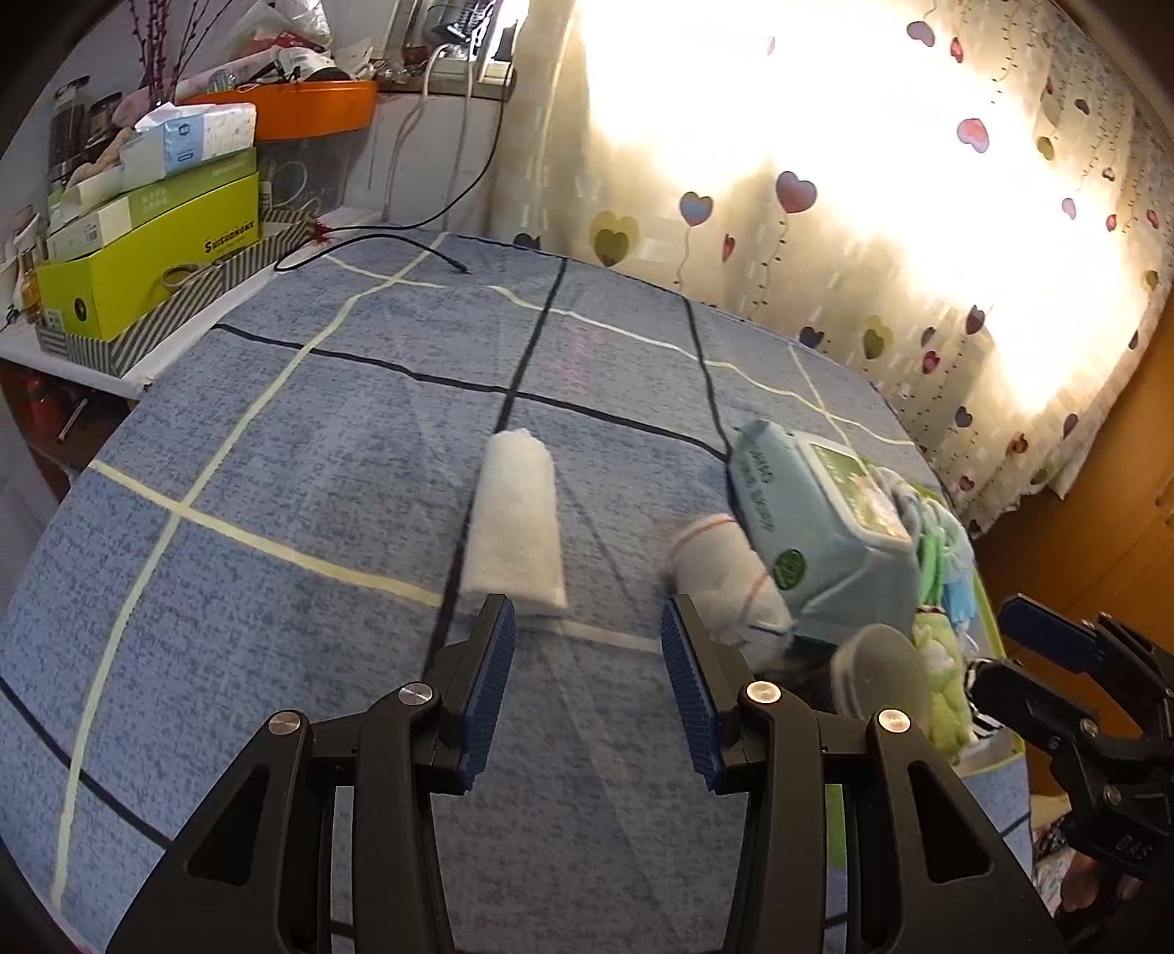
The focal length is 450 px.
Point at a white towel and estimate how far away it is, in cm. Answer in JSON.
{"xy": [511, 551], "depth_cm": 20.2}
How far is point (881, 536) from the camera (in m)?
0.207
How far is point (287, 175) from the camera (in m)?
0.384
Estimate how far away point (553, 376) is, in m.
0.330
